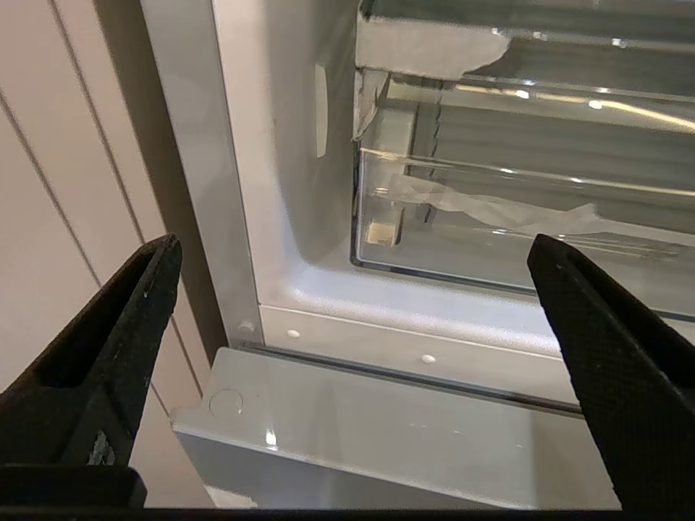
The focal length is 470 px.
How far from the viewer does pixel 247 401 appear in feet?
0.91

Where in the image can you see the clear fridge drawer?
(472, 247)

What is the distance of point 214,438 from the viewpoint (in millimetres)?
263

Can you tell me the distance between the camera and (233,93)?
18.3cm

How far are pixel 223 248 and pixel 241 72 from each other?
9.9cm

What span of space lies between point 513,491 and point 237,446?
15.0cm

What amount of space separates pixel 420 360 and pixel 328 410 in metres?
0.06

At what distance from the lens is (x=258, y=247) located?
24.3 cm

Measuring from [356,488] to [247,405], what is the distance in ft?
0.26

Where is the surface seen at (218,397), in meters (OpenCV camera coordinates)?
(-0.079, 0.083, 0.279)

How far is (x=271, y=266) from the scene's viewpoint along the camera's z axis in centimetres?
25.0

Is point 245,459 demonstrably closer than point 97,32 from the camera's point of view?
No

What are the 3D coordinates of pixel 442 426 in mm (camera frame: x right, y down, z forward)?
(54, 95, 270)

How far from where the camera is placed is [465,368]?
0.28 metres

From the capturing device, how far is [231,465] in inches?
11.12

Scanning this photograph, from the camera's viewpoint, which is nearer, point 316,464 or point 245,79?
point 245,79

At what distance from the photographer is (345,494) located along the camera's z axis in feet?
0.90
